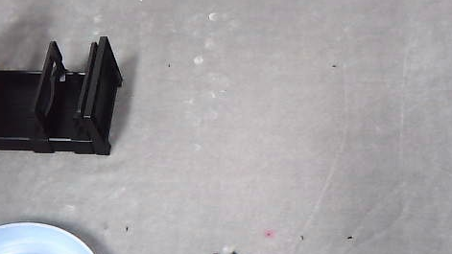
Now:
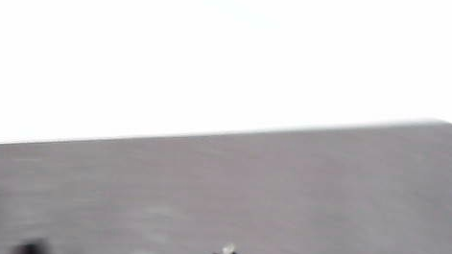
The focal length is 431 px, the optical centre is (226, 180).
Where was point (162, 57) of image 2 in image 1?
out of view
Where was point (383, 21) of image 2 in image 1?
out of view
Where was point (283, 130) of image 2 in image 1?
out of view
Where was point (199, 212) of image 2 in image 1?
[254, 20]
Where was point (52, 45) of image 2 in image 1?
out of view
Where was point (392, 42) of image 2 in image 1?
out of view
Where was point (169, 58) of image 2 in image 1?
out of view
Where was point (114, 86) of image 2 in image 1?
out of view
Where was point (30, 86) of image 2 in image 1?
out of view
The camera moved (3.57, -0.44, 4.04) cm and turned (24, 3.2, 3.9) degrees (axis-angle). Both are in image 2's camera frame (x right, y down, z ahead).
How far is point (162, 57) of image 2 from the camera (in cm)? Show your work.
In image 1: out of view, so can't triangulate
Depth ≈ 68.6 cm
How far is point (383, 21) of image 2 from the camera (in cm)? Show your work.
In image 1: out of view, so can't triangulate
Depth ≈ 67.4 cm
